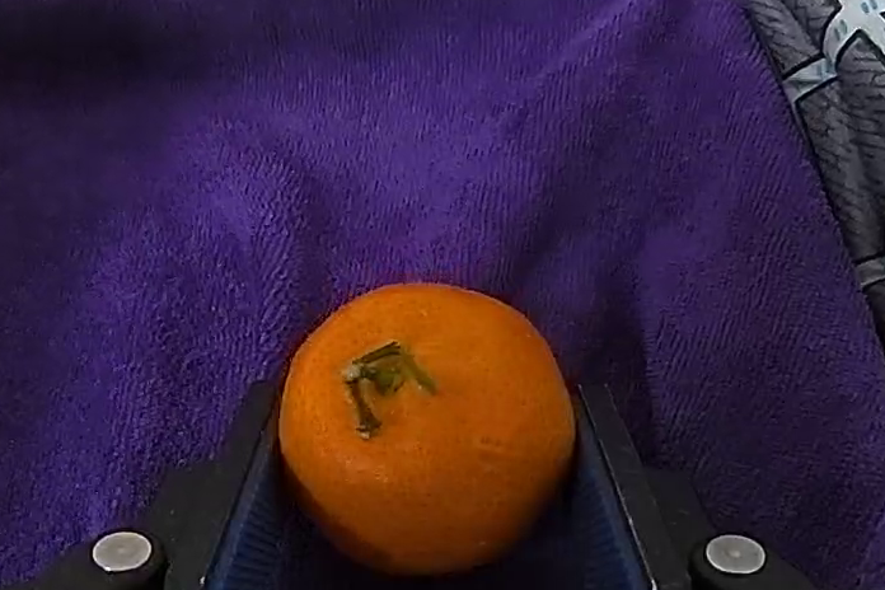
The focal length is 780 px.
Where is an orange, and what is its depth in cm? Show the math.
Location: (424, 404)
Edges: (290, 476), (562, 380)
Apparent size = √((562 - 290)² + (476 - 380)²) = 288 px
Actual size ≈ 3.8 cm
Depth = focal length × actual size / apparent size = 780 × 3.8 / 288 = 10.3 cm
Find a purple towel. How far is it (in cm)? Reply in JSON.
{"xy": [70, 204], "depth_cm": 16.3}
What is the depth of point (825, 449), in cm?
9.6
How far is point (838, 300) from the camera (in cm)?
10.9
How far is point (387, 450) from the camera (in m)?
0.09
